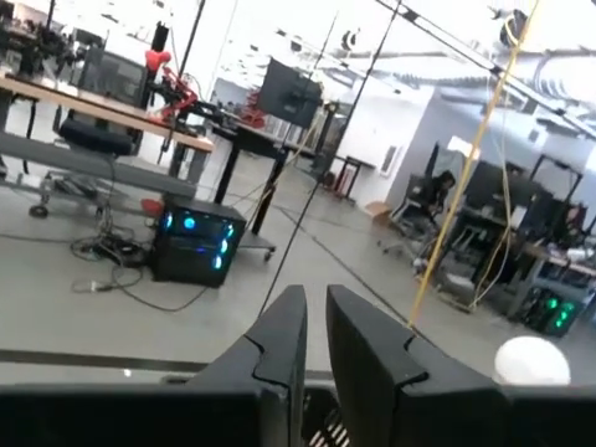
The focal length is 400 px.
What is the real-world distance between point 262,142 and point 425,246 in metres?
2.667

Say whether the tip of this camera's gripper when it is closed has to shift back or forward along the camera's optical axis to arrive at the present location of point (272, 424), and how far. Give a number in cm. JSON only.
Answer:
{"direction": "back", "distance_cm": 7.0}

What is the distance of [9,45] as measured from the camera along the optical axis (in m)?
1.995

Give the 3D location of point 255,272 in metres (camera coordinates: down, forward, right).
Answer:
(0.361, 2.946, -0.320)

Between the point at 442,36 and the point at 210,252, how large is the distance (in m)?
4.138

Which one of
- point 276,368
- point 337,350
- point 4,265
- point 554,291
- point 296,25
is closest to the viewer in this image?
point 276,368

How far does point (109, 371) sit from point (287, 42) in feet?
14.278

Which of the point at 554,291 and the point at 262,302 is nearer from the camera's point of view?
the point at 262,302

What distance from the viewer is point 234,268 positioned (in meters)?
2.866

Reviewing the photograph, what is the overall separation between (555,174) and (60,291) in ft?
18.208

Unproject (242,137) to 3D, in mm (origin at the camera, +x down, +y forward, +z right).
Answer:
(-578, 2688, -375)

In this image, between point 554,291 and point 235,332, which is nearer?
point 235,332

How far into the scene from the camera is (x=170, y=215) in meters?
2.252

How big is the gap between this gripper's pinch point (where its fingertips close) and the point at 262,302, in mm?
2511

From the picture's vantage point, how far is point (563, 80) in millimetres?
5034

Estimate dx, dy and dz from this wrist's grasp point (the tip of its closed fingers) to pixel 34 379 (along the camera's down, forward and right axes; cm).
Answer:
(52.1, 121.9, -92.1)

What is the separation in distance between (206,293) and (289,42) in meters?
3.583

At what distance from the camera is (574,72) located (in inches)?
196.04

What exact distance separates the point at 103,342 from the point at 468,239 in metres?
3.897

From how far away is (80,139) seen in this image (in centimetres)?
227.9

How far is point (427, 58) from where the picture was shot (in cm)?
533.4

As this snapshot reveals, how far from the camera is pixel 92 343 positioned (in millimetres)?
1605

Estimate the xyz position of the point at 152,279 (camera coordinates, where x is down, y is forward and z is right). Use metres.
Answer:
(0.327, 2.274, -0.845)

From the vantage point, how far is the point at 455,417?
45 millimetres

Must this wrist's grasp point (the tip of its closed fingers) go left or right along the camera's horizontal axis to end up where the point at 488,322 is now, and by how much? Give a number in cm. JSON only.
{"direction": "right", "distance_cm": 188.8}

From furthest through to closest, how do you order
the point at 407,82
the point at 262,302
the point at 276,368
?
the point at 407,82, the point at 262,302, the point at 276,368

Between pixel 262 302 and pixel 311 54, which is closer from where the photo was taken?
pixel 262 302
